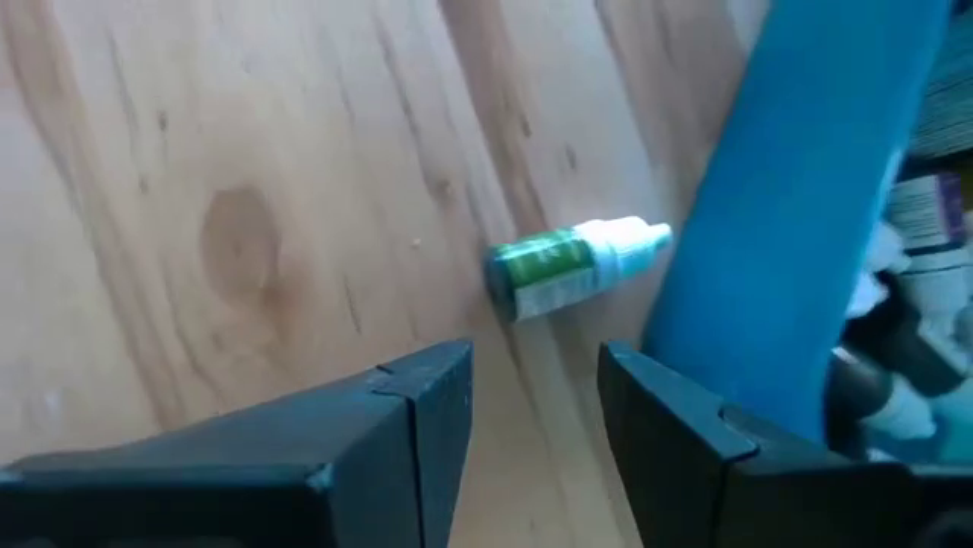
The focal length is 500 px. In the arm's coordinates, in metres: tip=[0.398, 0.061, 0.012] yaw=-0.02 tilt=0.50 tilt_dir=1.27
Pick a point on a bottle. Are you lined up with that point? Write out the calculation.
Bottle: at (566, 264)
Where the gripper would land: (523, 353)
Gap right in the image ~ 0.007 m
Gap up in the image ~ 0.022 m
Image right, in the arm's axes = (cos(yaw), sin(yaw)) = (cos(-0.02), sin(-0.02)) = (1.000, -0.020)
Image up, in the arm's axes = (-sin(yaw), cos(yaw)) = (0.020, 1.000)
Move = gap right * image right + gap up * image up = 0.007 * (1.000, -0.020) + 0.022 * (0.020, 1.000) = (0.007, 0.022) m
New position = tip + move = (0.398, 0.061) + (0.007, 0.022) = (0.405, 0.083) m
Distance to move = sqrt(0.007**2 + 0.022**2) = 0.023 m
Lined up (within 0.02 m)? 0.023 >= 0.02, so no
